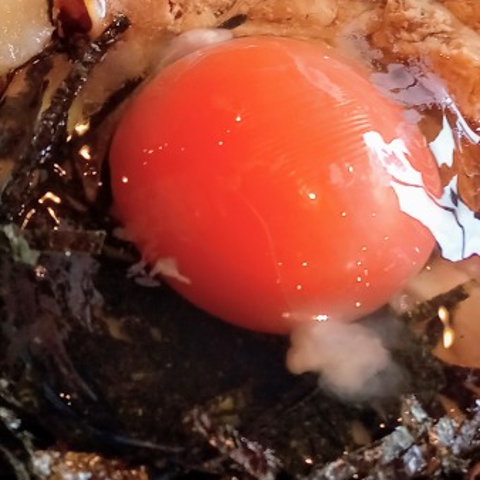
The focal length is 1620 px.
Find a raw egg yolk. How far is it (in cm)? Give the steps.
Pixel: (273, 182)
Opposite edges: (120, 122), (431, 246)
Apparent size = sqrt((431 - 120)^2 + (246 - 122)^2) = 335 px
True size ≈ 4.1 cm
Distance = focal length * true size / apparent size = 1620 * 4.1 / 335 = 19.8 cm
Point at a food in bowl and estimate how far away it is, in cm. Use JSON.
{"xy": [306, 247], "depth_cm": 19.4}
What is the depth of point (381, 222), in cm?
19.9
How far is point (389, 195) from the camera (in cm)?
20.1
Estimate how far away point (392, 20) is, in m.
0.216
